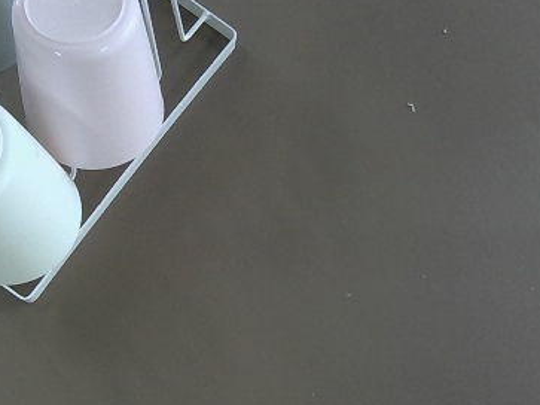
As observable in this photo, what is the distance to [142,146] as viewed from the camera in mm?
367

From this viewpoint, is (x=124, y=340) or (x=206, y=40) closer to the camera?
(x=124, y=340)

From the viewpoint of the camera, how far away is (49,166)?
1.072 feet

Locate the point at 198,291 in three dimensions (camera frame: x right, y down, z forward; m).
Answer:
(-0.046, 0.057, 0.441)

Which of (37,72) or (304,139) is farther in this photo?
(304,139)

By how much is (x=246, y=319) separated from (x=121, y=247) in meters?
0.093

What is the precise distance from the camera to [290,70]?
491 mm

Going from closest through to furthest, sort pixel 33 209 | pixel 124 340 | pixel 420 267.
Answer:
pixel 33 209 → pixel 124 340 → pixel 420 267

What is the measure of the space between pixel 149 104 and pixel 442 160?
8.76 inches

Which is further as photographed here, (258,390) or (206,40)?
(206,40)

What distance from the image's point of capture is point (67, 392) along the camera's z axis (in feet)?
1.357

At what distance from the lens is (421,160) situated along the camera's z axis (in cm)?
48.4

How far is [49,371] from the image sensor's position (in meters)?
0.416

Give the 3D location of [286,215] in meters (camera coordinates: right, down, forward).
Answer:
(0.011, 0.009, 0.462)

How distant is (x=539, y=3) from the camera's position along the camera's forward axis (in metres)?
0.527

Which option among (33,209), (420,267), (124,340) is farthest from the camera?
(420,267)

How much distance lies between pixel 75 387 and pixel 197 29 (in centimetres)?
25.4

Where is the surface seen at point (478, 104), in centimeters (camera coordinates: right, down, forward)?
(14.2, -6.6, 49.9)

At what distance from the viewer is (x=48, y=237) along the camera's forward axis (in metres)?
0.331

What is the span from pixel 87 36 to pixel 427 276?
0.270 m

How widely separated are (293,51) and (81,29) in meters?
0.216

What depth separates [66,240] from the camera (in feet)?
1.141

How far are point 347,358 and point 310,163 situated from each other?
132 millimetres
